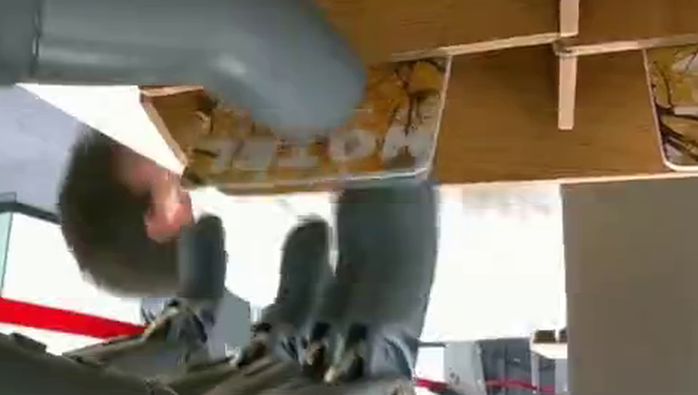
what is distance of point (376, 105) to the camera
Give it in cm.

13.7 cm from the camera.

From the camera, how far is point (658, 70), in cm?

About 12.6 cm from the camera.

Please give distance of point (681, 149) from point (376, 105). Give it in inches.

Somewhere around 2.3 in.

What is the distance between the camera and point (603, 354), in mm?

Its depth is about 250 mm.

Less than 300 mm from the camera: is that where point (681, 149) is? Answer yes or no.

yes

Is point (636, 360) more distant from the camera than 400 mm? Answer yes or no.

no

